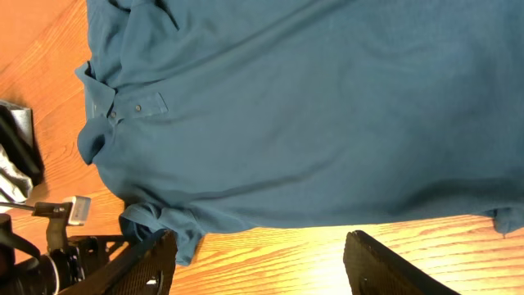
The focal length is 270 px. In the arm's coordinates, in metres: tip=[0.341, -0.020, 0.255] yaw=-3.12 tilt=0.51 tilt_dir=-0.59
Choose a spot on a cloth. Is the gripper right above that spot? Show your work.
Cloth: pixel (290, 114)
Spot straight below the gripper: (348, 147)
Gap right in the image ≈ -0.077 m
Gap up in the image ≈ 0.040 m
Image right, in the arm's axes = (cos(yaw), sin(yaw)) = (cos(-3.12), sin(-3.12)) = (-1.000, -0.022)
Image up, in the arm's axes = (-sin(yaw), cos(yaw)) = (0.022, -1.000)
Move = gap right × image right + gap up × image up = -0.077 × (-1.000, -0.022) + 0.040 × (0.022, -1.000) = (0.078, -0.038) m
New position = tip + move = (0.341, -0.020) + (0.078, -0.038) = (0.419, -0.058) m
Length of the move = √(0.078² + (-0.038)²) = 0.087 m
Lined up (within 0.02 m)? 0.087 ≥ 0.02, so no
